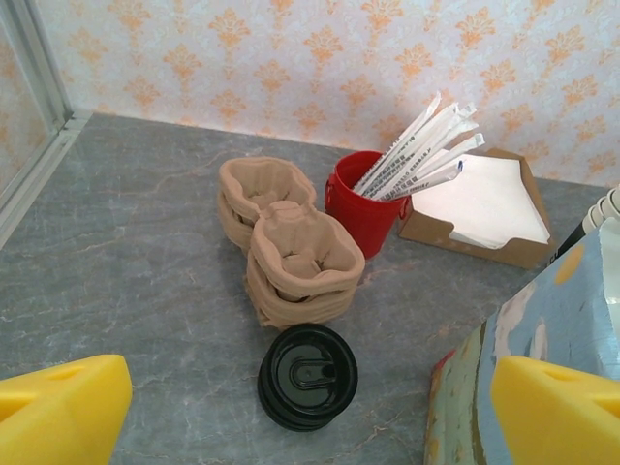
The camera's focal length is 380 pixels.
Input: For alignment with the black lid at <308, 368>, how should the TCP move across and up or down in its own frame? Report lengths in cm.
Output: 0.1 cm left / 20.8 cm down.
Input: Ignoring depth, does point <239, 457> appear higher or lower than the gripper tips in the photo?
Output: Lower.
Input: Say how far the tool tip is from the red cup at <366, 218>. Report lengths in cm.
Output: About 37.6 cm.
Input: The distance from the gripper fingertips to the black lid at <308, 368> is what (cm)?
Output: About 29.4 cm.
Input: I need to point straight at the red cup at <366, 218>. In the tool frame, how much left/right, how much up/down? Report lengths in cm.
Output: 6.7 cm right / 11.2 cm down.
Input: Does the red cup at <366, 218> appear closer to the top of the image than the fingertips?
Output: Yes.
